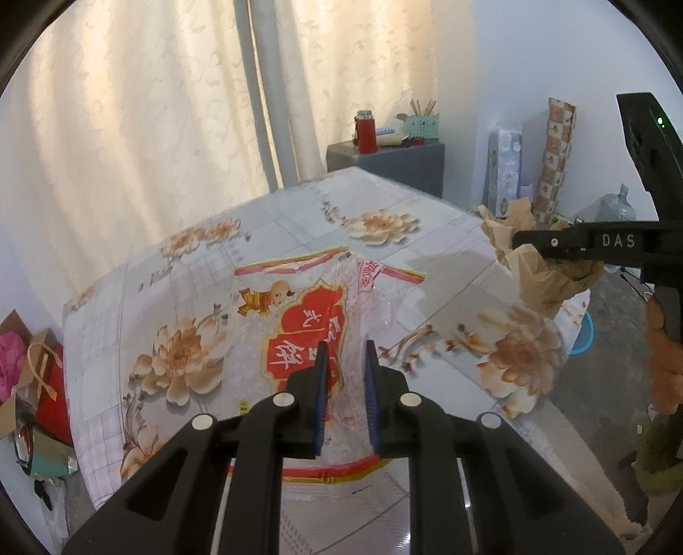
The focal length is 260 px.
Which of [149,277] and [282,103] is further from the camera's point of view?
[282,103]

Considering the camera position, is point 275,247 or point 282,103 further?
point 282,103

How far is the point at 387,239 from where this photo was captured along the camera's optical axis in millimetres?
346

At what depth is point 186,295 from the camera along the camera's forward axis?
0.994 ft

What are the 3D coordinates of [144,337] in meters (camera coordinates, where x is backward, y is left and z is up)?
(-0.253, 0.243, -0.062)

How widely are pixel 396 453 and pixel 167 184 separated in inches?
42.12

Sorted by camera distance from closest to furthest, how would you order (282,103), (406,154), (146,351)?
(146,351)
(282,103)
(406,154)

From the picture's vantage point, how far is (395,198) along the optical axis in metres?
0.444

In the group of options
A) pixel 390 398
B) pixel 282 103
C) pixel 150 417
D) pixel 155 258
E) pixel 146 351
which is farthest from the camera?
pixel 282 103

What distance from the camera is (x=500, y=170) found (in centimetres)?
109.5

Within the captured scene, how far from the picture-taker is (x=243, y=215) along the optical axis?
0.449 meters

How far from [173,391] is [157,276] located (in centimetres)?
23.2

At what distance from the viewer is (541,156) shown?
1.100 m

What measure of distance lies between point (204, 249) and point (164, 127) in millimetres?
714

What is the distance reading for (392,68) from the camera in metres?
1.005

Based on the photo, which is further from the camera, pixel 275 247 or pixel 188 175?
pixel 188 175

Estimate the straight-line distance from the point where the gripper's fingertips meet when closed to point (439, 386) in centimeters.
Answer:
10.4

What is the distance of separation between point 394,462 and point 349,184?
18.92 inches

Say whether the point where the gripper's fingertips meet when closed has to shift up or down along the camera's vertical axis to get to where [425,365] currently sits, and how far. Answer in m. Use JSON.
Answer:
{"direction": "down", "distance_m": 0.030}

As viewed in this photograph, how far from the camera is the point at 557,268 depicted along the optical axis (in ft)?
0.435

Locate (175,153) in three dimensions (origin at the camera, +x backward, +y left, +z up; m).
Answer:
(-0.730, 0.611, 0.487)

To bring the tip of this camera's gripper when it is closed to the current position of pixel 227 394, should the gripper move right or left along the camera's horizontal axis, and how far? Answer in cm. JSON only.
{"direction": "left", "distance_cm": 9.8}

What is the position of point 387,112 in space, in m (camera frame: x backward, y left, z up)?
(-1.169, -0.246, 0.929)

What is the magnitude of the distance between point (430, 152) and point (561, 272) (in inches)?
45.87

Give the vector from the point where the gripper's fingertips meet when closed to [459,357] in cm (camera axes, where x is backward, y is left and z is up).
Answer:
(-7.1, -10.0, -2.6)

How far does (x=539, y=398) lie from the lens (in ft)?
0.513

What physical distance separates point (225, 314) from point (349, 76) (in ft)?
4.075
